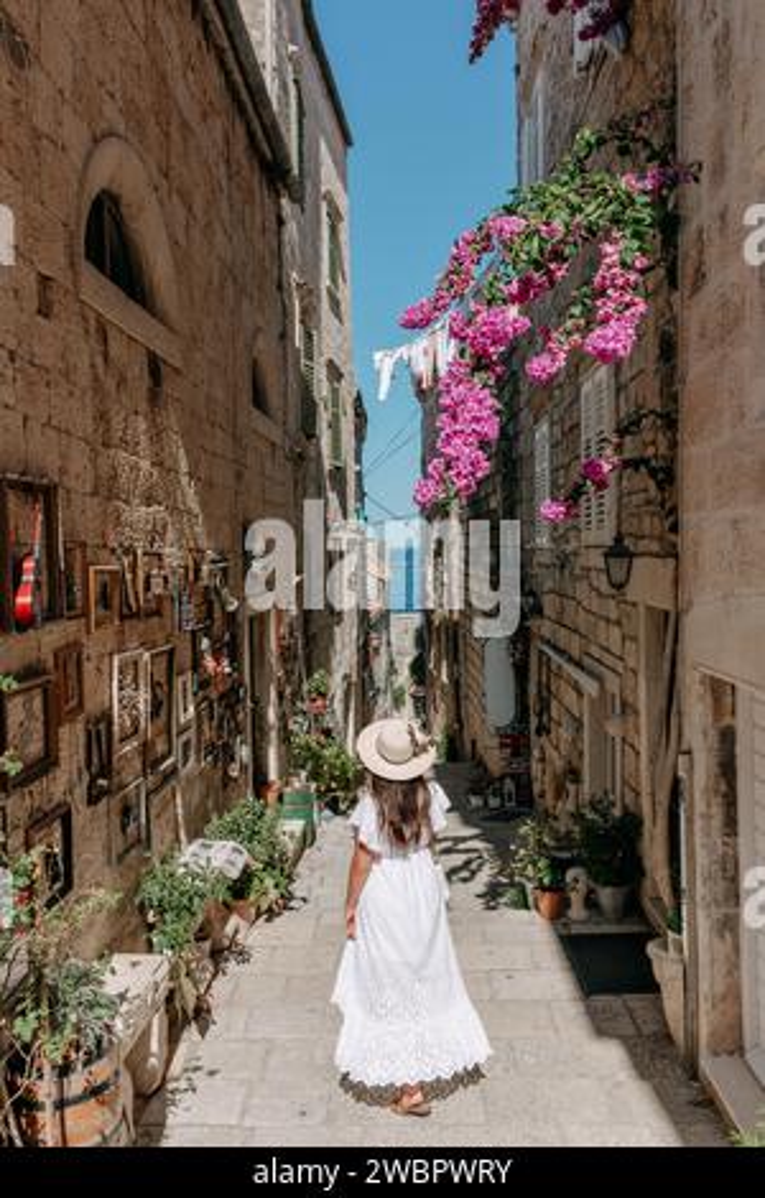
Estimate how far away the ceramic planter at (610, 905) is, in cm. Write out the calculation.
Opposite edges: (612, 886), (612, 922)
Physical size ~ 27.2 cm
Size in the image = 922 - 886 = 36 px
Focal length ~ 940 px
Distance = focal length * physical size / size in the image = 940 * 27.2 / 36 = 710.2 cm
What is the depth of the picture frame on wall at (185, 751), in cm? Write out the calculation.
Opposite edges: (186, 730), (186, 770)
Physical size ~ 28.7 cm
Size in the image = 770 - 730 = 40 px
Distance = focal length * physical size / size in the image = 940 * 28.7 / 40 = 674.5 cm
